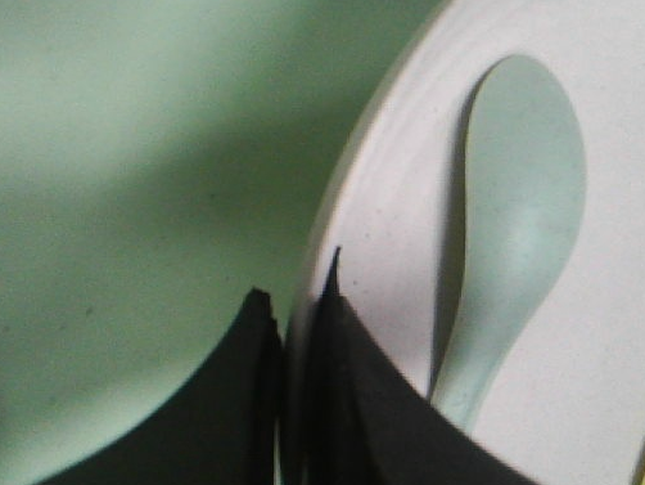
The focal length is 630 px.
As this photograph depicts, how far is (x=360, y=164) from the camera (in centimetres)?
12.2

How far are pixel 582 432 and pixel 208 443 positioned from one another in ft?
0.559

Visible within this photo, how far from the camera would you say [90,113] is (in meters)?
0.163

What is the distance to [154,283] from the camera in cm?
17.4

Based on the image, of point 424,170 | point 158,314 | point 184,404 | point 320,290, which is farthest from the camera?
point 158,314

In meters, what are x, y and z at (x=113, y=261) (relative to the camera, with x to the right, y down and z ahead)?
(-0.056, 0.005, 0.168)

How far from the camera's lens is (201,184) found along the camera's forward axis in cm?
17.9

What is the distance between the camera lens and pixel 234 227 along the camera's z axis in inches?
7.29

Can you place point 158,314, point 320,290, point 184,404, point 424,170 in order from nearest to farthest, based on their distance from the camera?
point 184,404 → point 320,290 → point 424,170 → point 158,314

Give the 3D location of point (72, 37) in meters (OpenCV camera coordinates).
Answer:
(-0.065, -0.053, 0.160)

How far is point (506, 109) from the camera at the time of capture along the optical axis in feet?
0.527

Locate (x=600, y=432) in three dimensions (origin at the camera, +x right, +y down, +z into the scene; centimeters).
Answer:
(8.9, 6.1, 21.2)

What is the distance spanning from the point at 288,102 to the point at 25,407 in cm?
11.0

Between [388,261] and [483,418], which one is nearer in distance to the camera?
[388,261]

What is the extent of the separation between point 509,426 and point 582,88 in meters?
0.098

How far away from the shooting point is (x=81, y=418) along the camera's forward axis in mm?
165

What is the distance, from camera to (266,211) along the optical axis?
0.190m

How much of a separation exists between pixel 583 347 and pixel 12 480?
16.4 cm

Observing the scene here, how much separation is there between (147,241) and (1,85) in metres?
0.053

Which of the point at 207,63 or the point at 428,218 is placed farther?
the point at 207,63

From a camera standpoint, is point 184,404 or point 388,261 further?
point 388,261

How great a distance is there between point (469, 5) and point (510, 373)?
104 mm

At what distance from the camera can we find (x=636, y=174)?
19.3 cm
